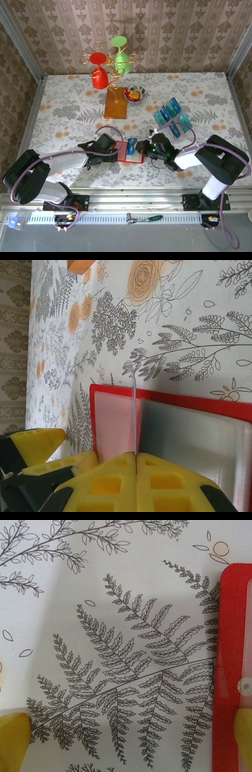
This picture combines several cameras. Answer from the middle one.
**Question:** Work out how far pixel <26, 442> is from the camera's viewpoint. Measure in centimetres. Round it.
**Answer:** ~25cm

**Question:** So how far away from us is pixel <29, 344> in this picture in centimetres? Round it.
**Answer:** ~55cm

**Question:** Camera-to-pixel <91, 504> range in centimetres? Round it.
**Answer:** ~6cm

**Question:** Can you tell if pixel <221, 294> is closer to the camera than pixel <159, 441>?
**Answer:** Yes

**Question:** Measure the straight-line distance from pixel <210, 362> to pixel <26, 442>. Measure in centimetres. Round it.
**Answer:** ~24cm

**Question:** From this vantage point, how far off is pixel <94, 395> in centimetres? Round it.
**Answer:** ~19cm

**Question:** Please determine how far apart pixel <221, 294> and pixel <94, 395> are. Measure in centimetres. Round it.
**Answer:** ~13cm

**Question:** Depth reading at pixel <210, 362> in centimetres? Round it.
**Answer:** ~10cm

